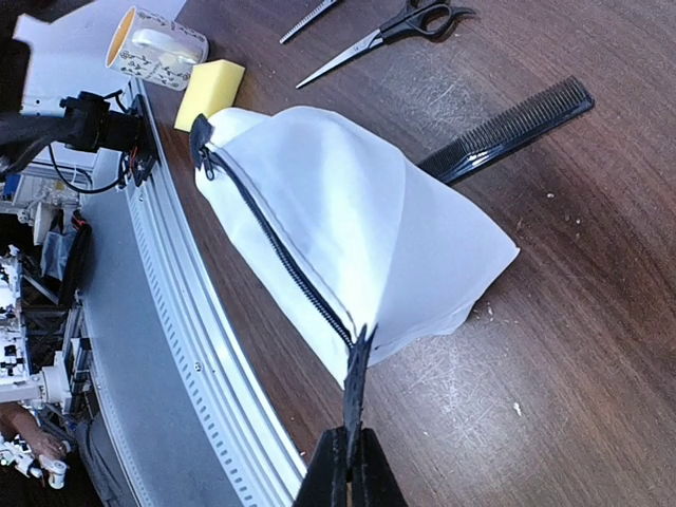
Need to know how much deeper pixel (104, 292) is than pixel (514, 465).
about 403 mm
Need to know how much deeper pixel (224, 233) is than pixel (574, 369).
about 183 mm
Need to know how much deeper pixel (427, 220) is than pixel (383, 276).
about 20 mm
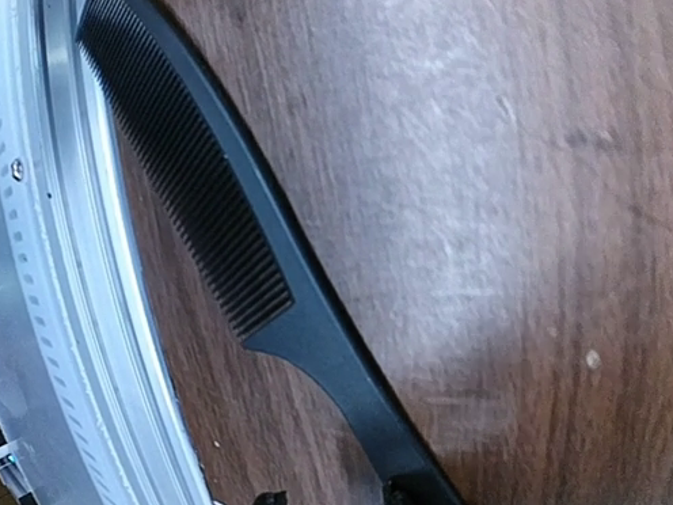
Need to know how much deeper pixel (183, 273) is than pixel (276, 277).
about 22 mm
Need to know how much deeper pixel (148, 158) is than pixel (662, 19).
about 66 mm
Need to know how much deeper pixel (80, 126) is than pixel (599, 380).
about 68 mm
